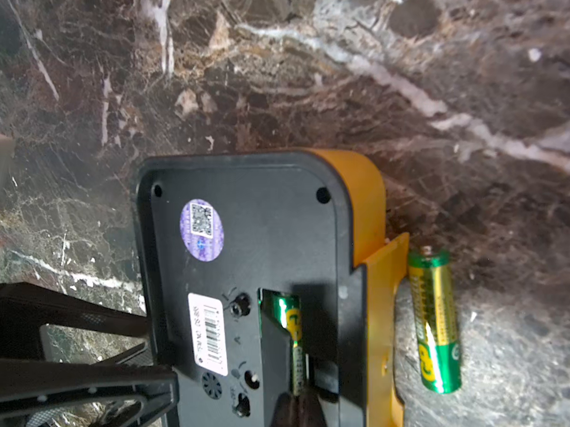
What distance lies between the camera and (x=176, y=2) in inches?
6.33

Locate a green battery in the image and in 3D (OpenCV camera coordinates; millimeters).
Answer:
(288, 320), at (1, 34, 108)

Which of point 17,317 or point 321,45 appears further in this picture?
point 17,317

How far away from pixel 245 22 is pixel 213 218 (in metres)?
0.08

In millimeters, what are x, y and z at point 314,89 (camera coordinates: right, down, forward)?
(12, -47, 132)

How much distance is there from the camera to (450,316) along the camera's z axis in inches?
4.28

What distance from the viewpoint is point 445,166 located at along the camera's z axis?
111 mm

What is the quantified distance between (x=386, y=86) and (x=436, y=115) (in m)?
0.02

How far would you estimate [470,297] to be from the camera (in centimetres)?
11.4

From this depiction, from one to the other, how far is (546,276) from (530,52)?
6.5cm

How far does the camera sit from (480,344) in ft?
0.38

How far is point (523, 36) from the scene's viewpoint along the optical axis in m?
0.10

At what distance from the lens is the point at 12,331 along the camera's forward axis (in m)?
0.15

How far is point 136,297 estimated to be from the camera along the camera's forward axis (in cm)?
22.2

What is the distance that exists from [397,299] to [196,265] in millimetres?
83

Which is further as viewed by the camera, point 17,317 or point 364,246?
point 17,317

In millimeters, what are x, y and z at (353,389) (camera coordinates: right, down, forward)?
(21, 51, 97)

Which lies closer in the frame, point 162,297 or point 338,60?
point 338,60
